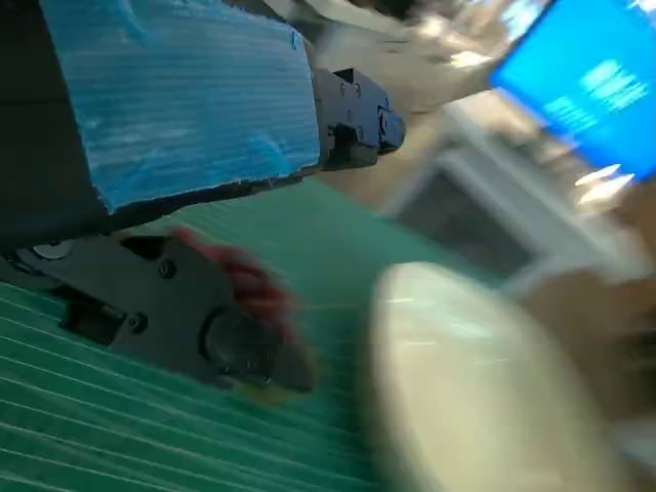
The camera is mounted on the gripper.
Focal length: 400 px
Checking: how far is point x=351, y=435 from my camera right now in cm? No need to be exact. 29 cm
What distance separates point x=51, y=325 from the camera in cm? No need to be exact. 22 cm
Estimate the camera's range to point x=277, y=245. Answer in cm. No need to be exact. 38 cm
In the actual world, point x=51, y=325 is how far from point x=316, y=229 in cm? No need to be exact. 26 cm
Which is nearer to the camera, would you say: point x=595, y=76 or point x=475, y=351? point x=475, y=351
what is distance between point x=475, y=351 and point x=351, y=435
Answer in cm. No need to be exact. 20 cm
